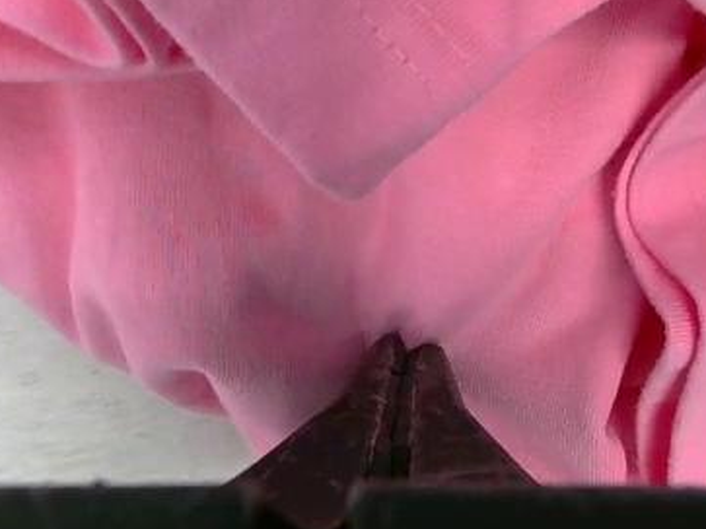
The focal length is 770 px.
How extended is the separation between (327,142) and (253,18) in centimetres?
1.7

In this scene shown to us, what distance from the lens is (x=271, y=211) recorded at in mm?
138

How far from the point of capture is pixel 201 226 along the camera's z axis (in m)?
0.138

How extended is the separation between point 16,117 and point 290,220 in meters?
0.053

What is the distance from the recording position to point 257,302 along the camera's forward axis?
5.63 inches

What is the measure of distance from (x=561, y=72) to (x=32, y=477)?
0.457ft

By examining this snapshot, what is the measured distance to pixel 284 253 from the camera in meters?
0.141

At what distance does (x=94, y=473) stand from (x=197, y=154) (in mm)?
81

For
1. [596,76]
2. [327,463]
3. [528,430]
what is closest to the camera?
[327,463]

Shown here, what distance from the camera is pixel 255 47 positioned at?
93 mm

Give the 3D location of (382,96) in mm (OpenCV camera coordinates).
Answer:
(4, -21, 98)

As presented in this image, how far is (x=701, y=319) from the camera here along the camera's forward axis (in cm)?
13.9

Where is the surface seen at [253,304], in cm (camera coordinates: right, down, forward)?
(-1.8, 0.7, 14.3)

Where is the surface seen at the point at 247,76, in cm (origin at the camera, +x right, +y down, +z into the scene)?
(-1.3, -2.3, 9.5)

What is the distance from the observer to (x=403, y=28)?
9.5 centimetres

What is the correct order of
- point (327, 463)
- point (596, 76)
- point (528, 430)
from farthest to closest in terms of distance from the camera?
point (528, 430) → point (596, 76) → point (327, 463)

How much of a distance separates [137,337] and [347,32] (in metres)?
0.075

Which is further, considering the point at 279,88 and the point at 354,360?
the point at 354,360

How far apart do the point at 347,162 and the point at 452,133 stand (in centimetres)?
4.0

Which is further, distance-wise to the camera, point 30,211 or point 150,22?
point 30,211

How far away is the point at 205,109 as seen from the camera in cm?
13.4

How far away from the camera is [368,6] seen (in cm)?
9.4

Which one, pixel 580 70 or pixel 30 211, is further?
pixel 30 211
